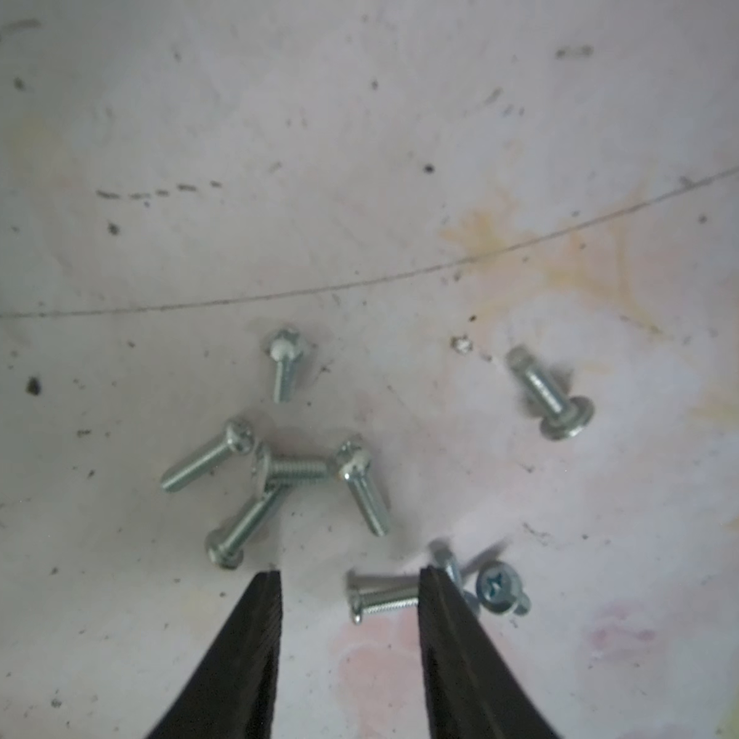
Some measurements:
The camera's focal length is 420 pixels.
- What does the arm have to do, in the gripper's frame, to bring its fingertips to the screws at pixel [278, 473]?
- Left 1.6 cm, up 2.7 cm, forward 0.7 cm.
